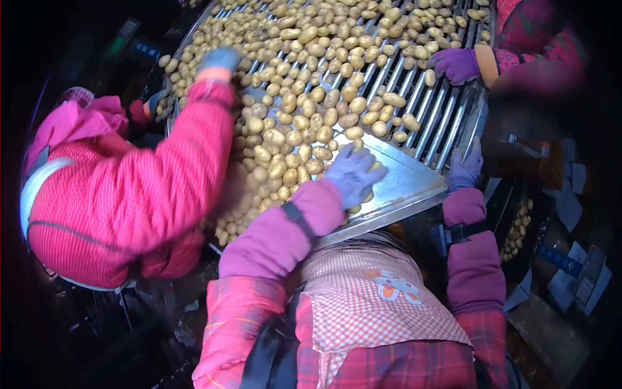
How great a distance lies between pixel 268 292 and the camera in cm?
23.5

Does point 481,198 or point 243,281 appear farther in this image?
point 481,198

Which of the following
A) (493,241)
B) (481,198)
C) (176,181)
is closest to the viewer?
(176,181)

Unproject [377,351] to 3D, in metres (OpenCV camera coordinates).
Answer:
(0.048, 0.133, 0.140)

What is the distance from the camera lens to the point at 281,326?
205mm

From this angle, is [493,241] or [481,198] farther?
[481,198]

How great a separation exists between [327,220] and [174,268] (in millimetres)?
522

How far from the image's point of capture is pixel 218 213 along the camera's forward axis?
20.27 inches

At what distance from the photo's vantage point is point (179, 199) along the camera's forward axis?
0.214 metres

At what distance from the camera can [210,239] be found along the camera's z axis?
64.9 centimetres

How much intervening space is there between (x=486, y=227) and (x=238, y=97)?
0.991 m

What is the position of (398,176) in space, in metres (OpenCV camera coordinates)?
(0.172, -0.067, 0.437)

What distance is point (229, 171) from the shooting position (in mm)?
481

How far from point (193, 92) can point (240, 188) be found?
27.3 centimetres

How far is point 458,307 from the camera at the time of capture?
0.804ft

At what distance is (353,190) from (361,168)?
48 millimetres

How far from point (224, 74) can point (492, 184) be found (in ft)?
3.609

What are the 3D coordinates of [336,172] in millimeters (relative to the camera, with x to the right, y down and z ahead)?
(23, -60, 368)

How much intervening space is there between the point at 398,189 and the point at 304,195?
23.5cm

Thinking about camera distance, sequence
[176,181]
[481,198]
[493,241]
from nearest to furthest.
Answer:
[176,181] → [493,241] → [481,198]

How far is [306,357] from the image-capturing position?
0.139m

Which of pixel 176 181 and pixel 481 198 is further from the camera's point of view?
pixel 481 198

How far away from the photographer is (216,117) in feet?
0.883
